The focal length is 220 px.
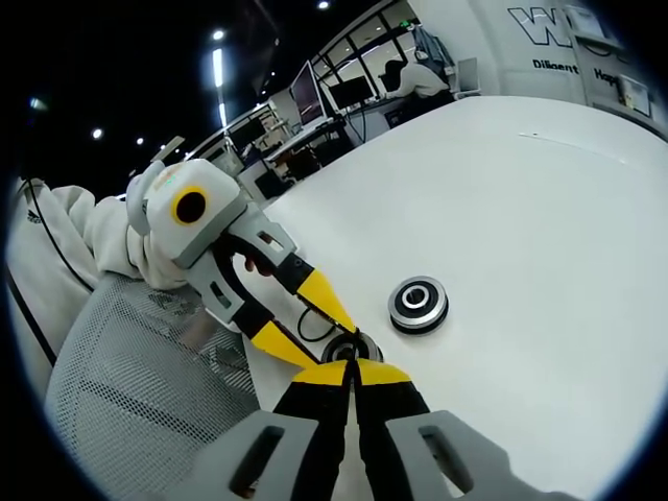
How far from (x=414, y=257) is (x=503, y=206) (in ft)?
0.386

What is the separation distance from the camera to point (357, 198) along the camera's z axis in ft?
1.132

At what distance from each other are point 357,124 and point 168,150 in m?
4.530

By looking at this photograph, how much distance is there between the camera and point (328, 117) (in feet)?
2.109

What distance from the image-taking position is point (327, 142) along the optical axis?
2.445 metres

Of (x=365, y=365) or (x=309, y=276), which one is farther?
(x=309, y=276)

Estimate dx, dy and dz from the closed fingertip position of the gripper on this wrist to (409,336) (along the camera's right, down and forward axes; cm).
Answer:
(4.3, -0.5, 1.9)

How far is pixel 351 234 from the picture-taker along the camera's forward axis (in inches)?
10.87

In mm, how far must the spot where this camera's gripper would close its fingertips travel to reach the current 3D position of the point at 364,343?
15

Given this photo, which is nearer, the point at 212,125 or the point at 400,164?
the point at 400,164

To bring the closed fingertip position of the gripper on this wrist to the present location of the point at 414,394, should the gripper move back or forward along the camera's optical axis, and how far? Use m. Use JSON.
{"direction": "back", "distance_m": 0.058}

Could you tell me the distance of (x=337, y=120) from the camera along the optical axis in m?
0.704

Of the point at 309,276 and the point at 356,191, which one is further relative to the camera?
the point at 356,191

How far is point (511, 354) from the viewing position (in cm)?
9.7

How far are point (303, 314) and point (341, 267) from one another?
2.55 inches

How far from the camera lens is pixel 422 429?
4.7cm

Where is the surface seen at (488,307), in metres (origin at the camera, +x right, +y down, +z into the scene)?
(0.102, 0.035, 0.128)

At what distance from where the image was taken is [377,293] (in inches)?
7.38

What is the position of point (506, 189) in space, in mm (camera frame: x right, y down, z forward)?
(193, -80, 201)

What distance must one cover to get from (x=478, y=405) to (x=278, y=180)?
4.011m

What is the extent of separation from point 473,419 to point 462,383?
0.082 feet

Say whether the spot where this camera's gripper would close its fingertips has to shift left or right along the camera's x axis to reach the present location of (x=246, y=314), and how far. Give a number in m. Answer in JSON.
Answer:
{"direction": "left", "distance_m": 0.068}

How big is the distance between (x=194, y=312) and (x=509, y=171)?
46.0 centimetres

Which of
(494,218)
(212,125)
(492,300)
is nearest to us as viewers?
(492,300)

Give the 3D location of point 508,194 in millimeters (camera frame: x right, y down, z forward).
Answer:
(187, -70, 193)

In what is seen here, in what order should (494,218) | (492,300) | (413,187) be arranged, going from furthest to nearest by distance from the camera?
(413,187), (494,218), (492,300)

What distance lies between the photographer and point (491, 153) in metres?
0.272
